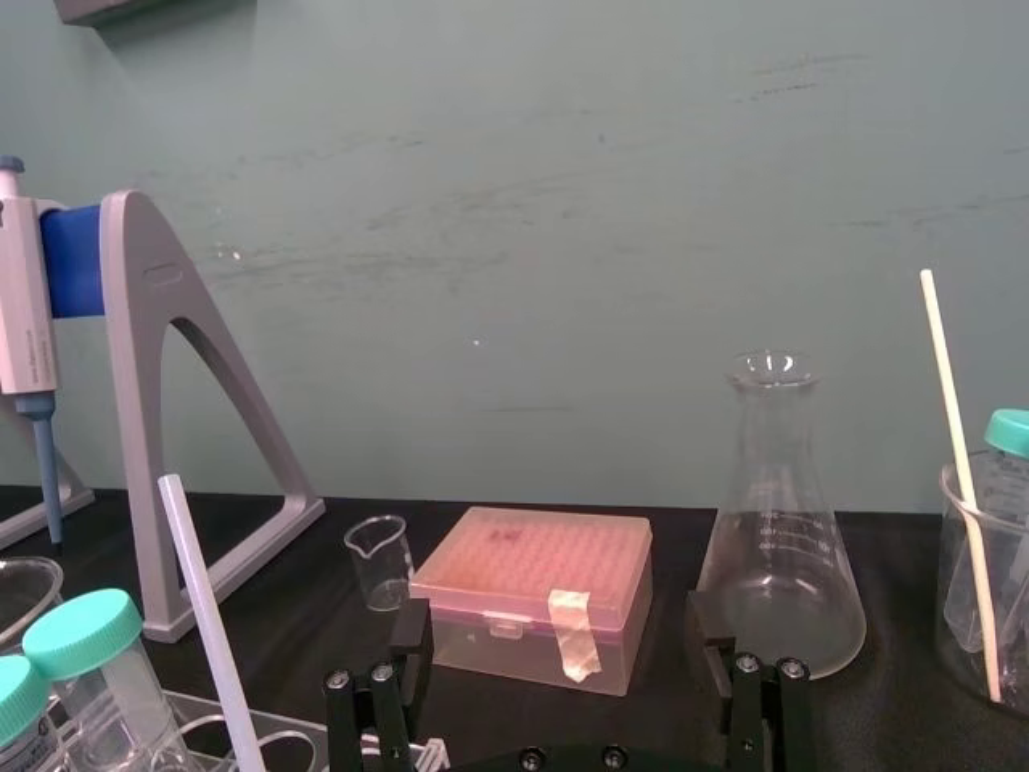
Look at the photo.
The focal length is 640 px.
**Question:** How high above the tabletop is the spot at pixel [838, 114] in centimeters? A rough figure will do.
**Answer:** 24 cm

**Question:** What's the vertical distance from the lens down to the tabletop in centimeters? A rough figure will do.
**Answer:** 26 cm

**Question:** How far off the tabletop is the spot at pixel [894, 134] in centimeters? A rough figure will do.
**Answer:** 22 cm

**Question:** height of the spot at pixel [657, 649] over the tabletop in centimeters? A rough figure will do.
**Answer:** 0 cm

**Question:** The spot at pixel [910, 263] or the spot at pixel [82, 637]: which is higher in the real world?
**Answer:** the spot at pixel [82, 637]

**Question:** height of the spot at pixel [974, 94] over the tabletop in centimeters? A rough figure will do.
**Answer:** 24 cm

